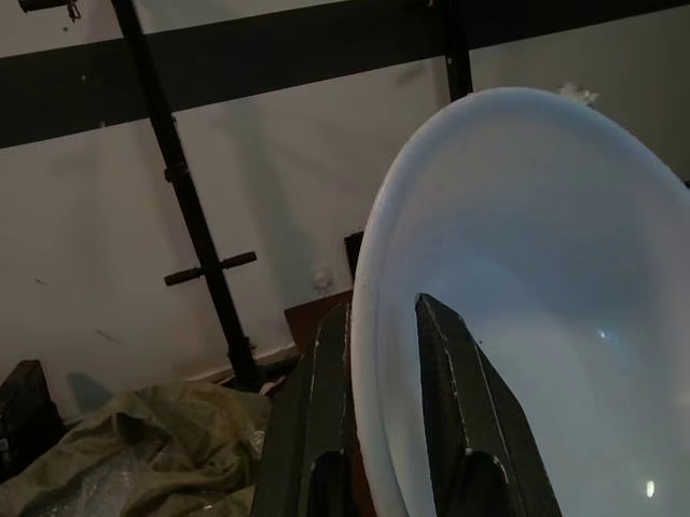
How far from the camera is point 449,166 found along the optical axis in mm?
122

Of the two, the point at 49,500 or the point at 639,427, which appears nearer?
the point at 639,427

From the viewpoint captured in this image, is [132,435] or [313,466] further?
[132,435]

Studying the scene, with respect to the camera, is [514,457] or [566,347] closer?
[514,457]

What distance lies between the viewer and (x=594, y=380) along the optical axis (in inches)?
5.95

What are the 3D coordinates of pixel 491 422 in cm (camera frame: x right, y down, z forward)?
(2.2, 2.7, 7.0)

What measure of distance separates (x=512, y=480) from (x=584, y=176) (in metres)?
0.11

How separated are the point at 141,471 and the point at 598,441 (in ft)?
2.61

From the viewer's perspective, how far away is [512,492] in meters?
0.06

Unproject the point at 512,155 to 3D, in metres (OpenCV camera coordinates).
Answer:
(0.048, -0.031, 0.131)

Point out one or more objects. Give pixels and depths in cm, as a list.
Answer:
- bowl (539, 303): 15.6 cm

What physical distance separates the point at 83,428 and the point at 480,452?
93.0 centimetres

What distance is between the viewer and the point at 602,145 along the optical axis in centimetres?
13.6

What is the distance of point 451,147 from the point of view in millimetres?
116

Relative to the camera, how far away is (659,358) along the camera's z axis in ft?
0.48

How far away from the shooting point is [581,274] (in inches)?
6.11

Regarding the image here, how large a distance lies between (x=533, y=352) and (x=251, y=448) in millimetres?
707

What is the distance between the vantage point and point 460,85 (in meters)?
1.26
